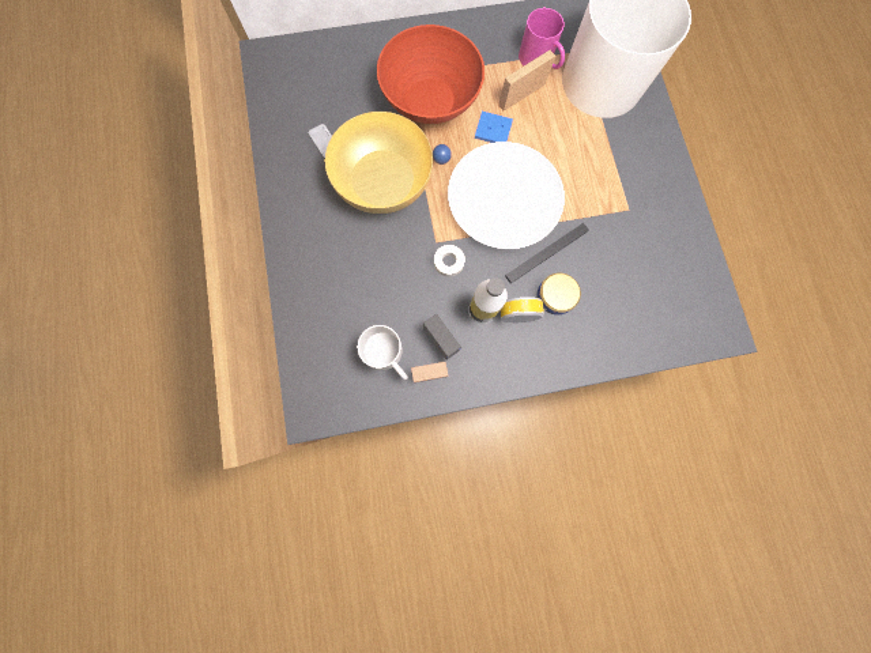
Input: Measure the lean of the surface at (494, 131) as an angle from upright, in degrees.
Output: 89
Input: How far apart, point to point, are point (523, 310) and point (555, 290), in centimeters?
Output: 11.1
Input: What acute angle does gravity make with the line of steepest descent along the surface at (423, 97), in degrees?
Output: 90
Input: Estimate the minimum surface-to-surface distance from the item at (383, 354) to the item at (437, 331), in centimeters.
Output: 5.5
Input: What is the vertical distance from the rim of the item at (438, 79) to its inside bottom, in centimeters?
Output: 8.4
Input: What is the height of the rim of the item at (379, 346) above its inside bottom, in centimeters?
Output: 6.3
